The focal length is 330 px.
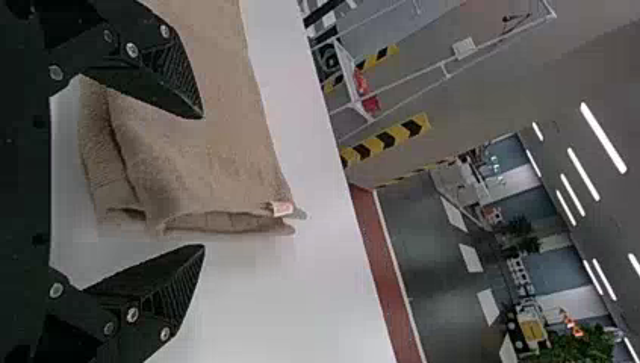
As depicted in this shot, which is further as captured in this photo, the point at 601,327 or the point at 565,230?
the point at 565,230

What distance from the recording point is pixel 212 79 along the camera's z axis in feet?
1.013

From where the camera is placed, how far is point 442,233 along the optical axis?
542.1cm

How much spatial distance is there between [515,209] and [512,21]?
528.85 inches

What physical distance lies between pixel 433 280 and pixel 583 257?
437.95 inches

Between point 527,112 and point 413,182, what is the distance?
9.545 ft

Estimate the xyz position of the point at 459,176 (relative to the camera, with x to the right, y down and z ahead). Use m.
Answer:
(3.001, -0.114, 7.011)

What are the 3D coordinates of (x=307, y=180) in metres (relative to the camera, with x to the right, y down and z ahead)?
(-0.016, -0.001, 0.439)

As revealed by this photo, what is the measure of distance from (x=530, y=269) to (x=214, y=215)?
15.439m

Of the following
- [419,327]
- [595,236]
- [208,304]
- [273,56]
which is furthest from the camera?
[595,236]

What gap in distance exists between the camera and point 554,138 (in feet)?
26.617

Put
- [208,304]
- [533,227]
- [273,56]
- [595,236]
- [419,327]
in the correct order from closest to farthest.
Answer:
[208,304], [273,56], [419,327], [595,236], [533,227]

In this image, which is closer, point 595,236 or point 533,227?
point 595,236

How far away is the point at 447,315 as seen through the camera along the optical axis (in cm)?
385.1

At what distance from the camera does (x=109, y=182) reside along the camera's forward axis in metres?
0.198

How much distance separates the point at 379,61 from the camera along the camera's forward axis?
2415 millimetres

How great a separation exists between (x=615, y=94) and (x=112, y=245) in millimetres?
5771

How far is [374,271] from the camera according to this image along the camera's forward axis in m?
2.667

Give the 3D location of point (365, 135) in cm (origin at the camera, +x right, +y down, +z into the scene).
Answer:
(32.2, -32.6, 231.9)

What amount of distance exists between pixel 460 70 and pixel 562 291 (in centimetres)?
1383.5

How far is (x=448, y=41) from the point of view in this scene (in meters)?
2.151

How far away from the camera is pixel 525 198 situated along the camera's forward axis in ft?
43.143

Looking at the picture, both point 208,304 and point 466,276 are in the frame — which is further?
point 466,276
